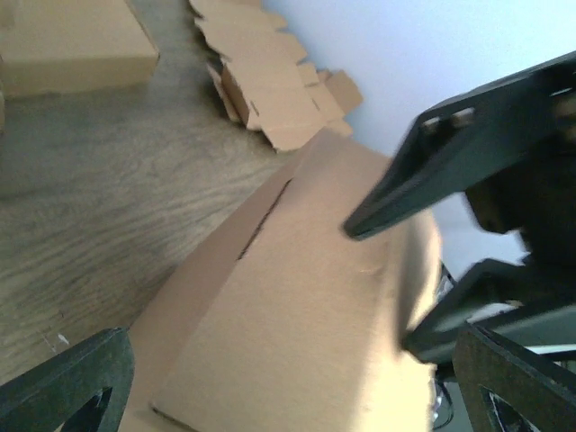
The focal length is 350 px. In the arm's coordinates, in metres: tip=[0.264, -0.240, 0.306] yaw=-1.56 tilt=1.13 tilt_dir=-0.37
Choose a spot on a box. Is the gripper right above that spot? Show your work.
Box: at (271, 332)
Spot straight below the gripper: (236, 364)
Error right in the image ≈ 0.013 m
Error up in the image ≈ 0.012 m
Image right, in the arm's axes = (cos(yaw), sin(yaw)) = (cos(-1.56), sin(-1.56)) = (0.011, -1.000)
Image up, in the arm's axes = (-sin(yaw), cos(yaw)) = (1.000, 0.011)
Move = error right × image right + error up × image up = 0.013 × (0.011, -1.000) + 0.012 × (1.000, 0.011) = (0.012, -0.013) m
Target = tip + move = (0.264, -0.240) + (0.012, -0.013) = (0.276, -0.253) m
Length of the move = √(0.012² + (-0.013)²) = 0.018 m
Lined up (within 0.02 m)? 0.018 < 0.02, so yes
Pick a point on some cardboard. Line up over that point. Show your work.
Cardboard: at (67, 45)
Spot straight below the gripper: (236, 364)
Error right in the image ≈ -0.119 m
Error up in the image ≈ 0.336 m
Image right, in the arm's axes = (cos(yaw), sin(yaw)) = (cos(-1.56), sin(-1.56)) = (0.011, -1.000)
Image up, in the arm's axes = (-sin(yaw), cos(yaw)) = (1.000, 0.011)
Move = error right × image right + error up × image up = -0.119 × (0.011, -1.000) + 0.336 × (1.000, 0.011) = (0.335, 0.123) m
Target = tip + move = (0.264, -0.240) + (0.335, 0.123) = (0.599, -0.117) m
Length of the move = √(0.335² + 0.123²) = 0.357 m
Lined up before moving (within 0.02 m)? 0.357 ≥ 0.02, so no
